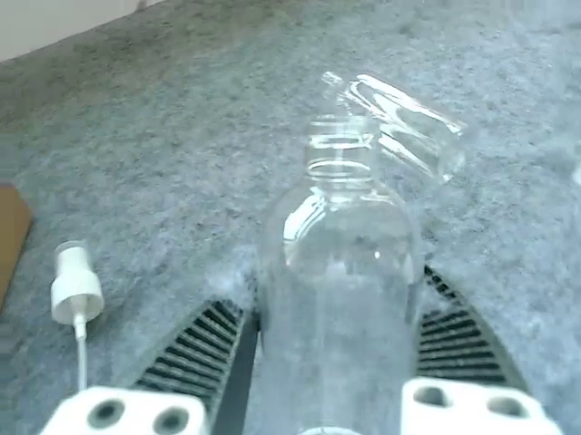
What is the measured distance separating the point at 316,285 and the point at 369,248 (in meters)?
0.017

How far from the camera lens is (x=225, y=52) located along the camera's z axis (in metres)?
0.359

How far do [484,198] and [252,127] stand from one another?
16.0 centimetres

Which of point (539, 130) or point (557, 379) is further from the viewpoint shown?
point (539, 130)

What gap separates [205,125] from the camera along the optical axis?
0.299 metres

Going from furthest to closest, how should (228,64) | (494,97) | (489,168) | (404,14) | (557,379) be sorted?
(404,14) > (228,64) > (494,97) > (489,168) > (557,379)

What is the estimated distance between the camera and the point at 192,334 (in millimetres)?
102

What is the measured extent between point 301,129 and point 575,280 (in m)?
0.185

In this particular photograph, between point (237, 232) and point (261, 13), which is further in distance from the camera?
point (261, 13)

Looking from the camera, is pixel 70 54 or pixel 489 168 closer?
pixel 489 168

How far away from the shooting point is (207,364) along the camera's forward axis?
95 mm

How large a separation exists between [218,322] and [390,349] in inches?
1.79

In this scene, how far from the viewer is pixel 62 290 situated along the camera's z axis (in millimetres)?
195

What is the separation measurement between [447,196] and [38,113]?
1.002 feet

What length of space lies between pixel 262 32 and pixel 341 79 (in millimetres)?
103

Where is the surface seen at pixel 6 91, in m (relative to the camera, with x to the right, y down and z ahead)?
(-0.235, -0.104, 0.340)

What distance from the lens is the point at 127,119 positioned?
309mm

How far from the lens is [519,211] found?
23.5 centimetres

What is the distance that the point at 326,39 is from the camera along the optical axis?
0.364 metres

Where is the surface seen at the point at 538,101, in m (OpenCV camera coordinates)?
(0.179, -0.083, 0.296)

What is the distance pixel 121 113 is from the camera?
313mm

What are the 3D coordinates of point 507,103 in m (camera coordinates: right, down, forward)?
(0.156, -0.082, 0.296)

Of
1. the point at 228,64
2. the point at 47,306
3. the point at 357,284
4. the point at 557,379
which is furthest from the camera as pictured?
the point at 228,64
